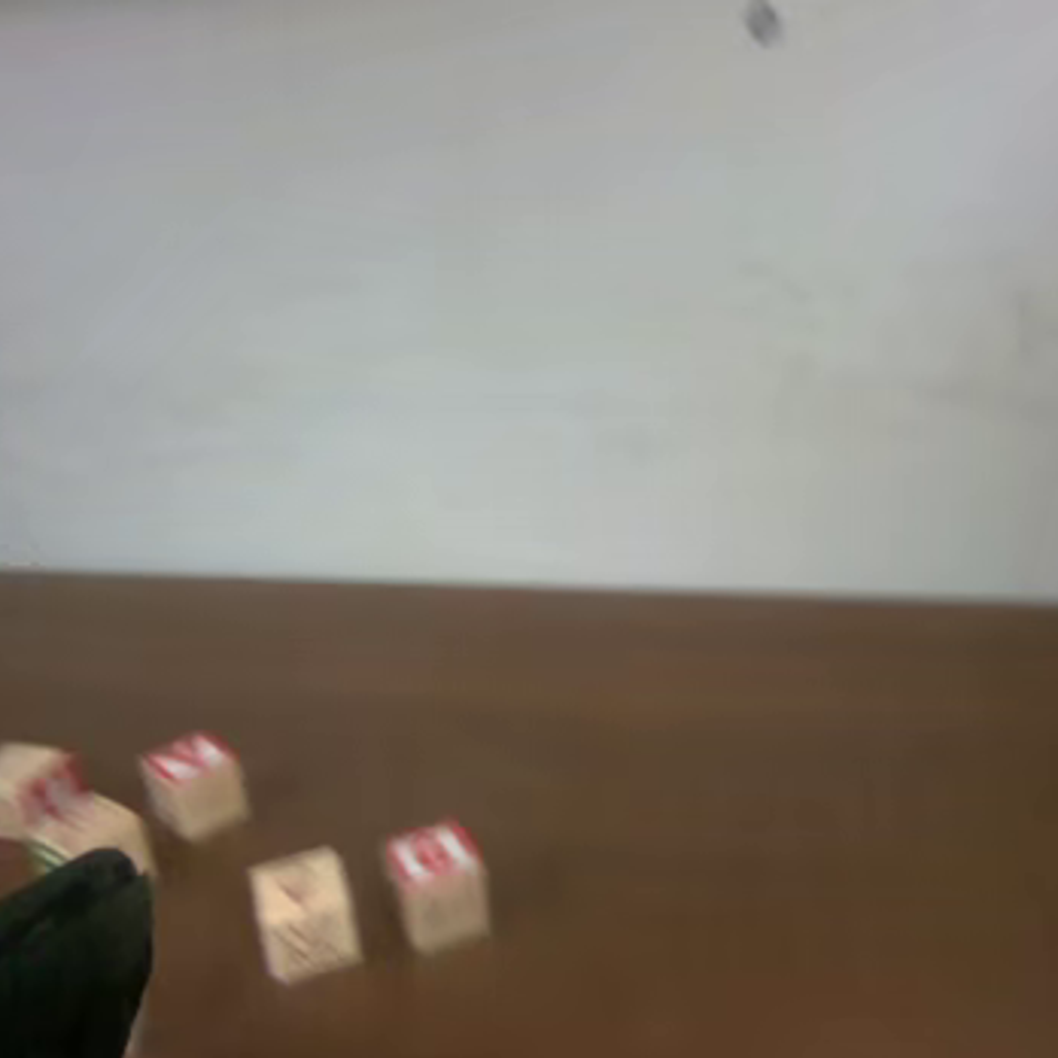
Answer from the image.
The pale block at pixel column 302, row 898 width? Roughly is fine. Roughly 0.03 m.
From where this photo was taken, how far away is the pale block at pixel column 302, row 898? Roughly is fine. Roughly 0.35 m.
